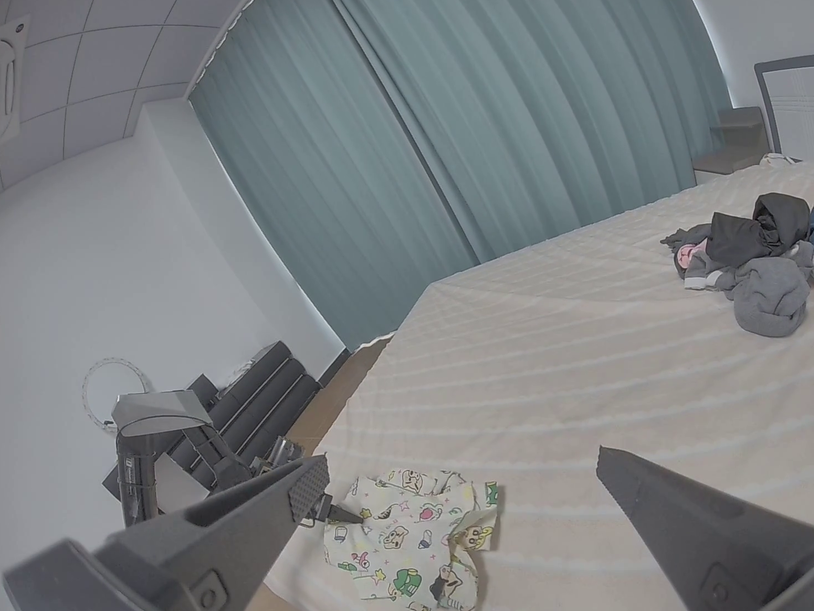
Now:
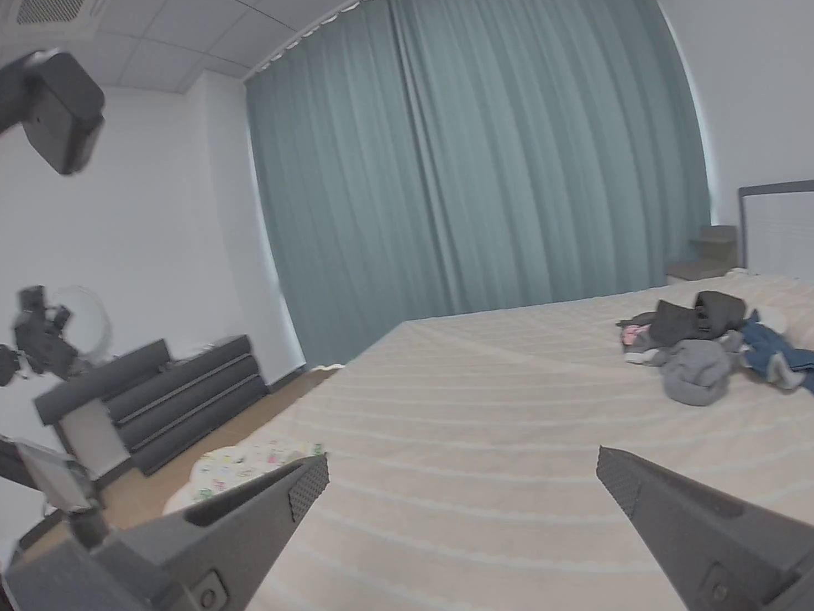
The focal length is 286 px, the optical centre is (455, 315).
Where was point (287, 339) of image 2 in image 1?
[321, 330]
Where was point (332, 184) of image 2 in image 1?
[313, 165]
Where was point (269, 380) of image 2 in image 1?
[316, 376]
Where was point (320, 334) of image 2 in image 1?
[353, 315]
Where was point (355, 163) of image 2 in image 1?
[328, 136]
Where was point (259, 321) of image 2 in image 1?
[287, 322]
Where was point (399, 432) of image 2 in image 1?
[458, 424]
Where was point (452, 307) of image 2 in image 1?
[474, 254]
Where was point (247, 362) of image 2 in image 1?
[290, 366]
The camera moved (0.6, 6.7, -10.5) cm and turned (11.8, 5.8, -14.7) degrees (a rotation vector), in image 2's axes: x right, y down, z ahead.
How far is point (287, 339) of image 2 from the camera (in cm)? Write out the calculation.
Match in image 1: (321, 330)
Lens distortion: too large to triangulate
Depth ~ 242.8 cm
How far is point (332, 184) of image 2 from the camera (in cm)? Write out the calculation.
Match in image 1: (313, 165)
Lens distortion: too large to triangulate
Depth ~ 195.1 cm
